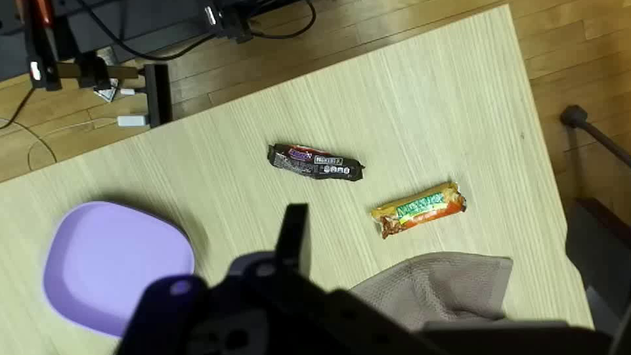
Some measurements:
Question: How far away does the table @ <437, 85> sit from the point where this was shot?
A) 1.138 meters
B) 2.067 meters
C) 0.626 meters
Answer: C

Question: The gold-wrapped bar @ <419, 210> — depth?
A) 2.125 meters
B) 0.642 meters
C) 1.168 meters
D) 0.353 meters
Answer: B

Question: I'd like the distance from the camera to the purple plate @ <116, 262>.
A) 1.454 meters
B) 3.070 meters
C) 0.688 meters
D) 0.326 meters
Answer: C

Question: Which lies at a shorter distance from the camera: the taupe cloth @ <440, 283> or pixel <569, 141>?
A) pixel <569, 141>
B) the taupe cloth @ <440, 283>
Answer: B

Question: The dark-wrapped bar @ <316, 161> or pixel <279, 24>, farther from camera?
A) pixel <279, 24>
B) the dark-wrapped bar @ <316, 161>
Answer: A

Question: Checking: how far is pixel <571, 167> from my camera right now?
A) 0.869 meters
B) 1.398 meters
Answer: B

